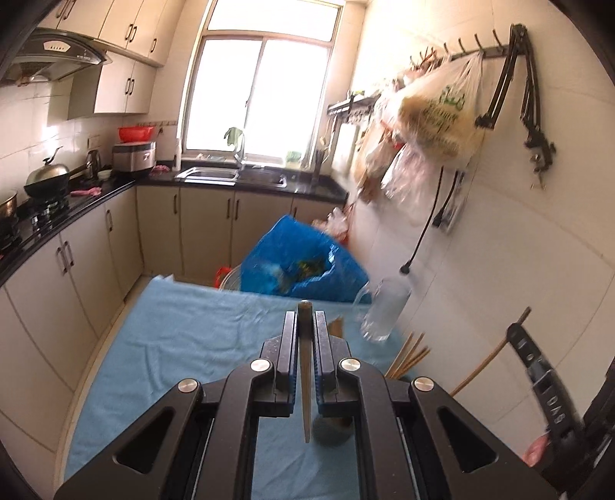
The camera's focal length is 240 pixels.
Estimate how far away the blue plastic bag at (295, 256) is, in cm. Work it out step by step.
Physical size ≈ 40.6 cm
Endpoints: (251, 251), (359, 265)
Size in the image = √((359 - 251)² + (265 - 251)²) = 109 px
Distance from the camera = focal length · physical size / size in the image = 240 · 40.6 / 109 = 89.4 cm
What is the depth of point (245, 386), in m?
0.07
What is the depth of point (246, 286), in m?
0.77
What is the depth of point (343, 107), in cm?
124.9
